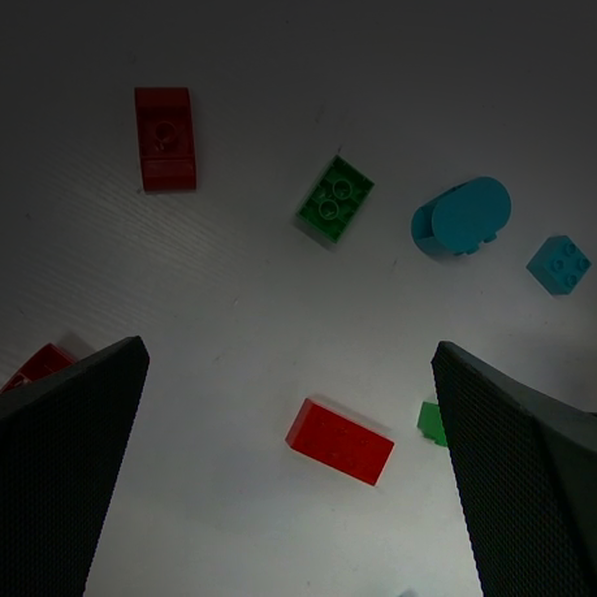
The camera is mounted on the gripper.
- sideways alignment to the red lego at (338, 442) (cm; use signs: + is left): -2.5
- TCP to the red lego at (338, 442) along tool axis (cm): 4.9
